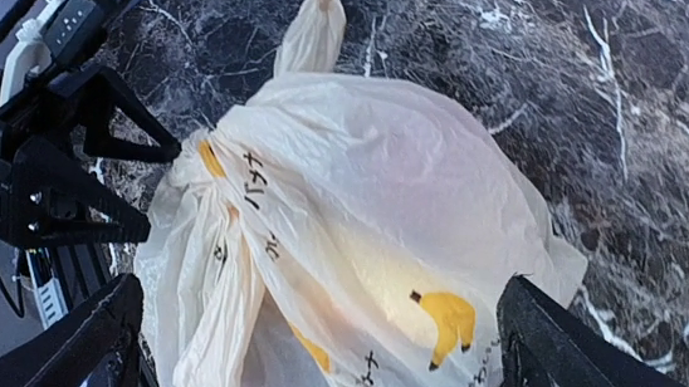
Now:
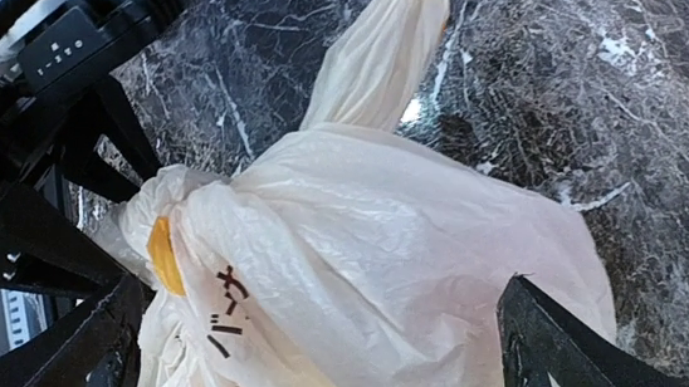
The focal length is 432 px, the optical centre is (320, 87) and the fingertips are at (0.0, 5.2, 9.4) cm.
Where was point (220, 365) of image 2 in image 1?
[255, 220]
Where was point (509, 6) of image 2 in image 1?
[407, 12]
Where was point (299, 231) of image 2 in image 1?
[292, 112]
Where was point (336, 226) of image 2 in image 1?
[315, 106]
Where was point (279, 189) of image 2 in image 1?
[273, 100]
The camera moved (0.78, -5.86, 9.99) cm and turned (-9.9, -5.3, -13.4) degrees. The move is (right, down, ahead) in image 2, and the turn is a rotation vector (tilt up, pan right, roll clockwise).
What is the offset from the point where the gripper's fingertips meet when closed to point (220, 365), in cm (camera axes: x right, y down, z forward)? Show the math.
Match in image 1: (255, 220)
Lens distortion: too large to triangulate
Estimated depth ~ 10.3 cm
Right of the camera ~ -2.8 cm
Down from the camera ~ 7.9 cm
From the fingertips = (right, down, depth) - fingertips = (-2.8, 7.9, 10.3) - (0.0, 5.2, 9.4) = (-2.8, 2.7, 0.9) cm
Would closing now pinch that exact spot? no
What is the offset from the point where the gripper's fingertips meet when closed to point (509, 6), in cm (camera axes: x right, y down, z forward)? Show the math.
Match in image 1: (407, 12)
Lens distortion: too large to triangulate
Estimated depth ~ 29.3 cm
Right of the camera ~ 13.9 cm
Down from the camera ~ -6.0 cm
From the fingertips = (right, down, depth) - fingertips = (13.9, -6.0, 29.3) - (0.0, 5.2, 9.4) = (13.9, -11.2, 19.9) cm
Would closing now pinch that exact spot? no
